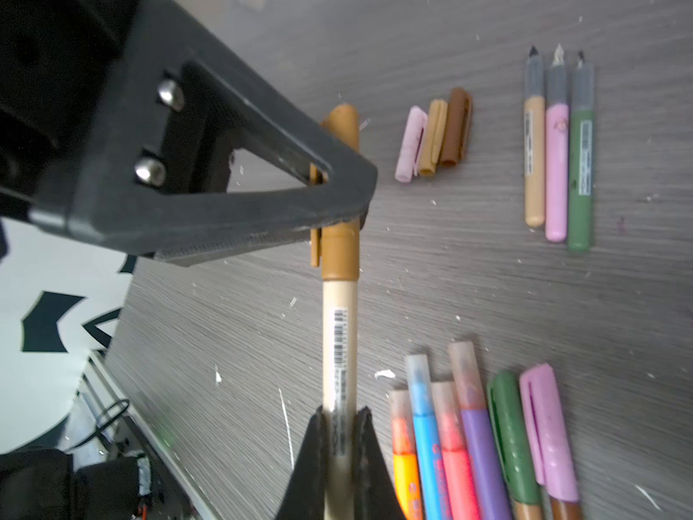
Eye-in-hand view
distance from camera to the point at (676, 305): 14.4 centimetres.
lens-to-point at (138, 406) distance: 40.4 centimetres.
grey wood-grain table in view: True.
